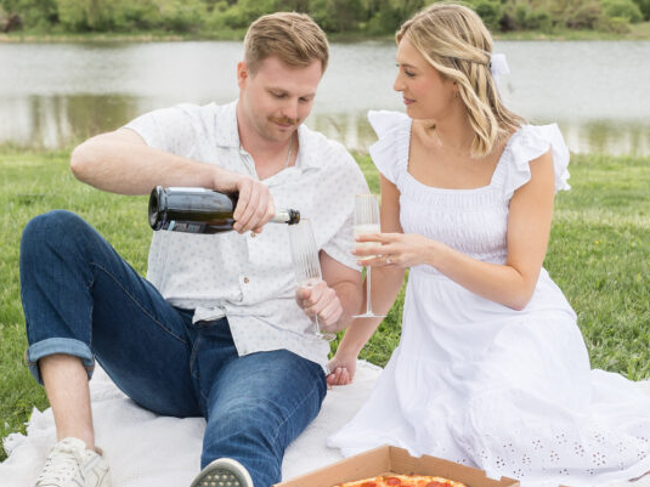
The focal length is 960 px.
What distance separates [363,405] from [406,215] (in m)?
0.75

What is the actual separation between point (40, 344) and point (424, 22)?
1.72m

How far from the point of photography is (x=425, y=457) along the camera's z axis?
10.0 ft

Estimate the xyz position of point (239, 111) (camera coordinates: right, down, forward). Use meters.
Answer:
(-0.32, -0.49, 3.63)

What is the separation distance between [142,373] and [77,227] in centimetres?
67

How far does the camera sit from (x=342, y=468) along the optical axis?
3014 millimetres

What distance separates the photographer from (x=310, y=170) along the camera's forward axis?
12.1ft

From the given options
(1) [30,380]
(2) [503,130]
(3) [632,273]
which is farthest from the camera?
(3) [632,273]

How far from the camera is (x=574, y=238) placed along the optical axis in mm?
7020

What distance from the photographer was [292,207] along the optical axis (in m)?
3.62

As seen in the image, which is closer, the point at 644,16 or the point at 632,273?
the point at 632,273

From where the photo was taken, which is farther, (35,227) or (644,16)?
(644,16)

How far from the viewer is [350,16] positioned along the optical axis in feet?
181

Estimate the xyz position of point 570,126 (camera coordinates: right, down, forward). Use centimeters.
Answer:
(570, -270, 2209)

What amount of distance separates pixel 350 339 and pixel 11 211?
4681mm

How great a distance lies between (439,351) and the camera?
359cm

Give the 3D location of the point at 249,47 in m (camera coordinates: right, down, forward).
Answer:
(-0.26, -0.68, 3.39)

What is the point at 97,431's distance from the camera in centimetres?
373

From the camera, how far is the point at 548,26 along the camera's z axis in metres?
60.3

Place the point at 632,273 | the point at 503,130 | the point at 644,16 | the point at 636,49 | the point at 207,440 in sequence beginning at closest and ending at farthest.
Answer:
the point at 207,440
the point at 503,130
the point at 632,273
the point at 636,49
the point at 644,16

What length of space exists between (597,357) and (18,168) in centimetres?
973

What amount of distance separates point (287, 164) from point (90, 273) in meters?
0.89
